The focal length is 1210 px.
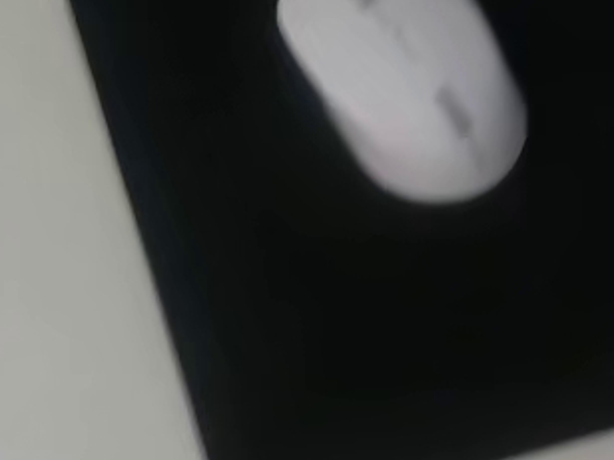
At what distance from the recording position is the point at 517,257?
43.2 cm

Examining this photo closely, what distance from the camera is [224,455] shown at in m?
0.423

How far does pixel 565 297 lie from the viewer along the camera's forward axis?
432 mm

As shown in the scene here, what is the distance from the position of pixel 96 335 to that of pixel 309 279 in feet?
0.256

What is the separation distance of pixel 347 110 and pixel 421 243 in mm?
55

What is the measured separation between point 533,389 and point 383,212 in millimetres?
81

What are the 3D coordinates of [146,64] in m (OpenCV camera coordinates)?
(-0.057, -0.059, 0.432)

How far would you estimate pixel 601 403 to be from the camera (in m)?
0.430

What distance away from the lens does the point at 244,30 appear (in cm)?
43.4

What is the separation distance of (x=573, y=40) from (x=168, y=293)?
0.559 ft

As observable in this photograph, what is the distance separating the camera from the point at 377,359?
0.427m

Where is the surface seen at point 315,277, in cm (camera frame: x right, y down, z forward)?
(0.3, 1.7, 42.8)

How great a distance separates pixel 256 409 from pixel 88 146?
0.111 metres

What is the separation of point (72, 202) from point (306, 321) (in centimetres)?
9.3

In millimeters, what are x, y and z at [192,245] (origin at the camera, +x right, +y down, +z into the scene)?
(-41, 6, 427)

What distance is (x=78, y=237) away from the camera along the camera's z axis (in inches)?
16.89

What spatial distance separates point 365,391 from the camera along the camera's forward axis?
0.426m

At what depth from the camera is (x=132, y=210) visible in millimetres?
429
